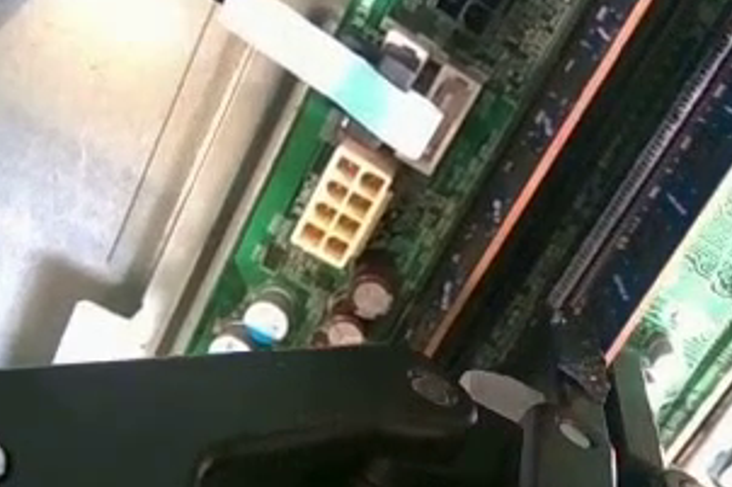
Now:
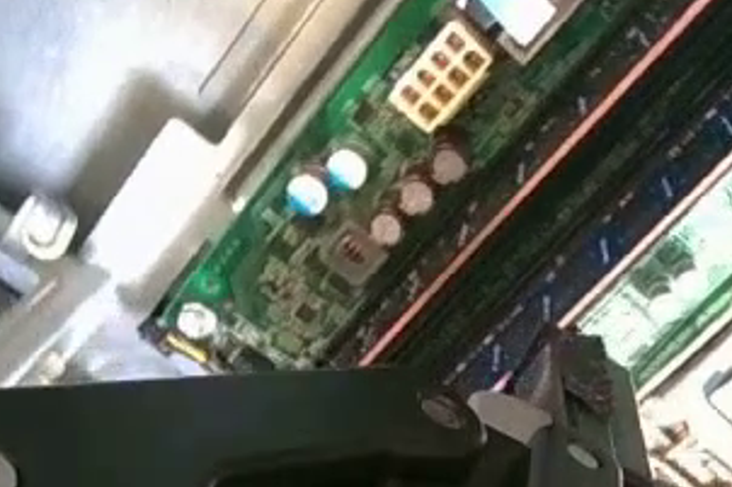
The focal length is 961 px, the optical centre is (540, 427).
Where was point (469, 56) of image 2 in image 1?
[366, 179]
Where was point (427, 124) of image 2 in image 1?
[338, 259]
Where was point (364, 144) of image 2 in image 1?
[282, 288]
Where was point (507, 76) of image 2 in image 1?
[417, 187]
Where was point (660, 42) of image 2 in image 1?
[567, 122]
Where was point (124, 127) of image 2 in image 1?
[38, 313]
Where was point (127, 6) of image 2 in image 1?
[13, 191]
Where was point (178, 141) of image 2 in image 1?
[90, 322]
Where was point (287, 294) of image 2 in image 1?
hidden
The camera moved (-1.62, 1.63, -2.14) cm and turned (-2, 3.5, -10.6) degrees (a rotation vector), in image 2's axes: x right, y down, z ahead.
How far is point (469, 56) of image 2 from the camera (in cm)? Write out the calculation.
Same point in image 1: (366, 179)
Lens distortion: small
Corrected for the turn = (366, 179) rotated by (2, -3.5, 10.6) degrees = (356, 106)
Shift in x = 356 - 469 = -113 px
Pixels from centre = 356 - 540 = -184 px
Depth = (focal length * move right - pixels from centre * move ahead) / shift = (961 * (-1.62) - (-184) * (-2.14)) / (-113) = (-1556.82 - 393.76) / (-113) = -1950.58 / (-113) = 17.3 cm
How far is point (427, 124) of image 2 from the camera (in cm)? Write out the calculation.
Same point in image 1: (338, 259)
Lens distortion: small
Corrected for the turn = (338, 259) rotated by (2, -3.5, 10.6) degrees = (313, 181)
Shift in x = 313 - 427 = -114 px
Pixels from centre = 313 - 540 = -227 px
Depth = (focal length * move right - pixels from centre * move ahead) / shift = (961 * (-1.62) - (-227) * (-2.14)) / (-114) = (-1556.82 - 485.78) / (-114) = -2042.6 / (-114) = 17.9 cm
